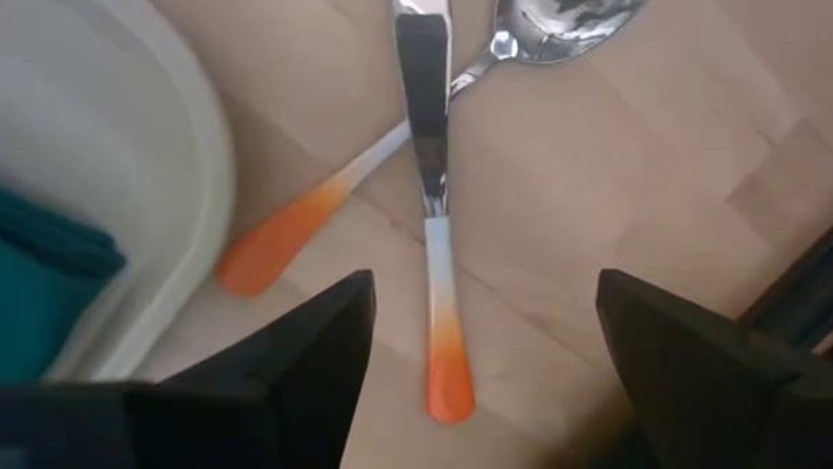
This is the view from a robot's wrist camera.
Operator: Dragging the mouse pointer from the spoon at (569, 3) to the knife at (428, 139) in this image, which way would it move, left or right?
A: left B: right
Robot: A
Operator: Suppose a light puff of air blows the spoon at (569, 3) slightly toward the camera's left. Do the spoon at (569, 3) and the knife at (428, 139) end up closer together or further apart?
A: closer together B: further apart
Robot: A
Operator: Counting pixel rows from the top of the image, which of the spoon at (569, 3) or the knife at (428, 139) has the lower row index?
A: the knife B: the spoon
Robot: B
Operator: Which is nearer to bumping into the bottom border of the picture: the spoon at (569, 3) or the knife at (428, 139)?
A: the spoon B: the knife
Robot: B
